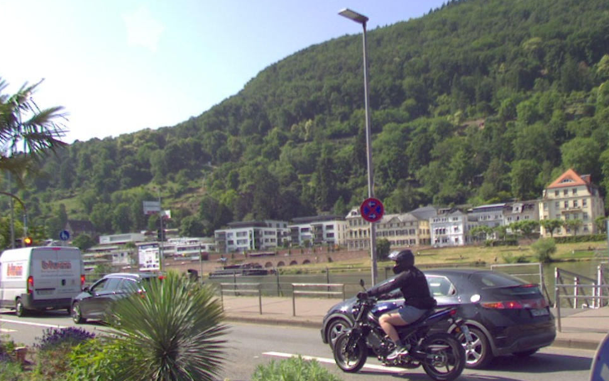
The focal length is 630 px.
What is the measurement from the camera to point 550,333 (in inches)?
344

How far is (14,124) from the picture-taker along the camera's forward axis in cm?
865

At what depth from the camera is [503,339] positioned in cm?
727

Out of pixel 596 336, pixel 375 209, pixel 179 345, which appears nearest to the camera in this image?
pixel 596 336

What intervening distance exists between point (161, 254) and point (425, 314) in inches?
912

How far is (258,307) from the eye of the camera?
2223cm

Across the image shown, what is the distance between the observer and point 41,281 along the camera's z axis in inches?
896

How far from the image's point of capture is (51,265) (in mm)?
23015

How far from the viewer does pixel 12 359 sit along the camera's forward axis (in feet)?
30.8

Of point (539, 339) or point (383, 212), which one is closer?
point (539, 339)

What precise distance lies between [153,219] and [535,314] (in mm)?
23139

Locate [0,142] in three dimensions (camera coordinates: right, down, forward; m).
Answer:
(-4.07, -0.60, 8.85)

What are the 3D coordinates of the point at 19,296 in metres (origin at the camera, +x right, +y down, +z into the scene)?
(-10.04, 3.69, 22.74)

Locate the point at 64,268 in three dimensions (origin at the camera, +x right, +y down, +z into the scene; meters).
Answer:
(-8.66, 2.81, 23.27)

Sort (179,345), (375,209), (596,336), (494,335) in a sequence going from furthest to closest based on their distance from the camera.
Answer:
1. (375,209)
2. (179,345)
3. (596,336)
4. (494,335)

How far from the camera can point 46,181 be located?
8.96 m

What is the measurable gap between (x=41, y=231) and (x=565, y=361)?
128 feet

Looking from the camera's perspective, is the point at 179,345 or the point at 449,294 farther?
the point at 179,345

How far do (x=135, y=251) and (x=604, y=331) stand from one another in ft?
79.3

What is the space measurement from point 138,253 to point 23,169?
2308 cm

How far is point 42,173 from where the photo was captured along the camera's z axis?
8.99 m

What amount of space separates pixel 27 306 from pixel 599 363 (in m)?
19.4

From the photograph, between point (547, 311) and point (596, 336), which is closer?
point (547, 311)
